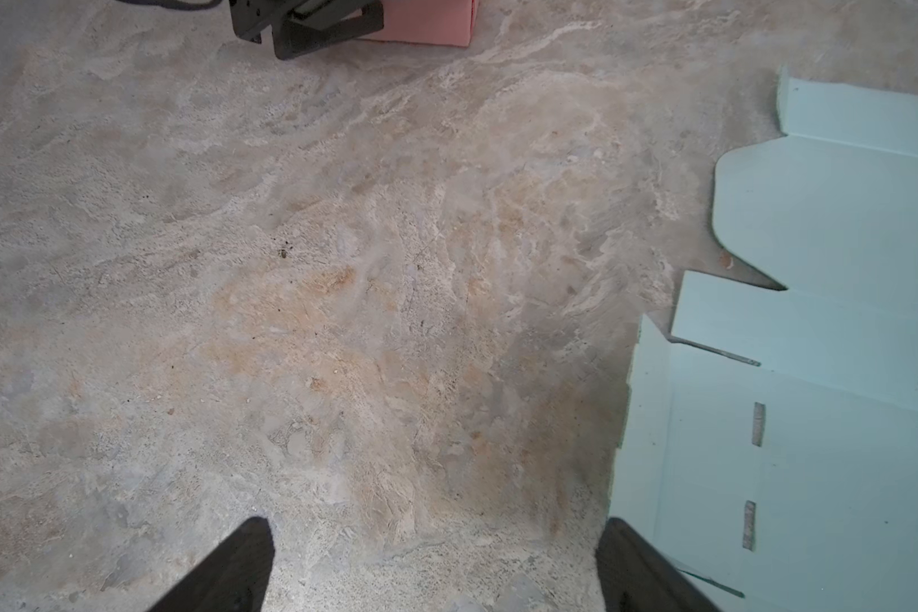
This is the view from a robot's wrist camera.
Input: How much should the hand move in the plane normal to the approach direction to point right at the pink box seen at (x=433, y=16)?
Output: right by 0.9 centimeters and up by 14.6 centimeters
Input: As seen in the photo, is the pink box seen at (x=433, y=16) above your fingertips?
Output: yes
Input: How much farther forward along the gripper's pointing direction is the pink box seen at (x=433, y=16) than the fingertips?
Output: around 26.2 centimeters
